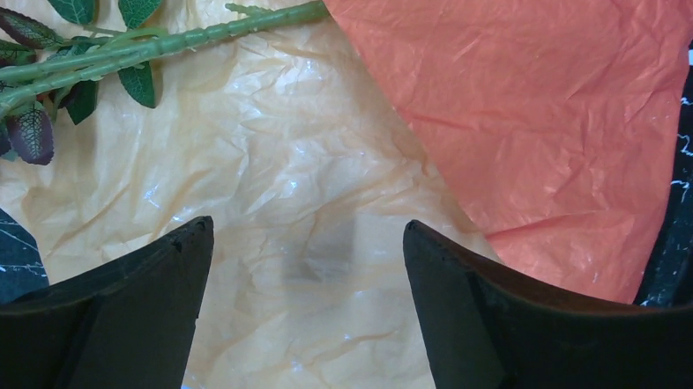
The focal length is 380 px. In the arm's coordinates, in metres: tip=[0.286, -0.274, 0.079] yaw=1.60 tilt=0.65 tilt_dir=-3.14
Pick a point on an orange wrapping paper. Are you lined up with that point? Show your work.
Orange wrapping paper: at (525, 59)
Spot straight below the gripper: (305, 194)
Offset right in the image ≈ 0.095 m
Offset up in the image ≈ 0.065 m
Image right, in the arm's axes = (cos(yaw), sin(yaw)) = (cos(1.60), sin(1.60)) = (-0.029, 1.000)
Image up, in the arm's axes = (-sin(yaw), cos(yaw)) = (-1.000, -0.029)
Move = offset right × image right + offset up × image up = 0.095 × (-0.029, 1.000) + 0.065 × (-1.000, -0.029) = (-0.068, 0.093) m
New position = tip + move = (0.286, -0.274) + (-0.068, 0.093) = (0.218, -0.181) m
Distance to move = √((-0.068)² + 0.093²) = 0.115 m
Lined up (within 0.02 m)? 0.115 ≥ 0.02, so no
